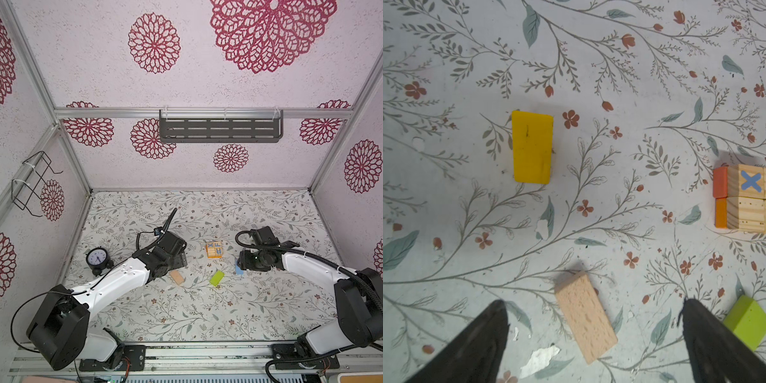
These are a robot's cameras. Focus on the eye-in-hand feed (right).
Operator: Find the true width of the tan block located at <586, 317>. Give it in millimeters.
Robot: The width of the tan block located at <586, 317> is 31 mm.
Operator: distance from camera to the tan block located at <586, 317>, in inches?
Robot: The camera is separated from the tan block located at <586, 317> by 6.8 in.
